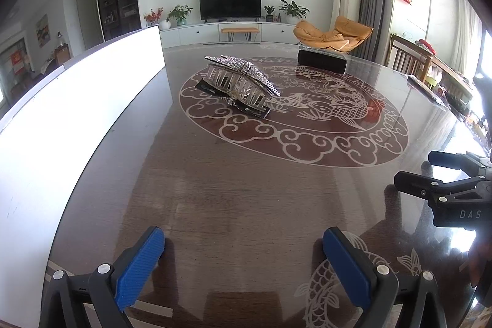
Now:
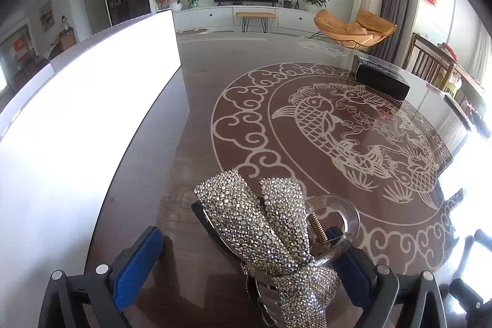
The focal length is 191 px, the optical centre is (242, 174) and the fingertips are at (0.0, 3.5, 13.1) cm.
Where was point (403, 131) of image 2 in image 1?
[332, 88]
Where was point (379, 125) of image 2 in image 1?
[307, 84]
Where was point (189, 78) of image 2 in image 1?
[169, 73]
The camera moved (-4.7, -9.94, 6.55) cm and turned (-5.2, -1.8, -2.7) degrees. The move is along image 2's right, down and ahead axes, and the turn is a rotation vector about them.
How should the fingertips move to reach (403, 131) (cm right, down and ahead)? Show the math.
Same point in image 1: (332, 88)
Lens distortion: too large to triangulate
Estimated depth ~ 17.7 cm
Right of the camera ~ 20.8 cm
Down from the camera ~ -5.6 cm
From the fingertips = (right, down, depth) - fingertips = (20.8, -5.6, 17.7) - (0.0, 3.5, 13.1) = (20.8, -9.1, 4.6) cm
Between the fingers? no
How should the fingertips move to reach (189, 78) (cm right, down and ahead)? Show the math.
Same point in image 1: (169, 73)
Lens distortion: too large to triangulate
Estimated depth ~ 22.8 cm
Right of the camera ~ -7.1 cm
Down from the camera ~ -13.0 cm
From the fingertips = (right, down, depth) - fingertips = (-7.1, -13.0, 22.8) - (0.0, 3.5, 13.1) = (-7.1, -16.5, 9.7) cm
Between the fingers? no
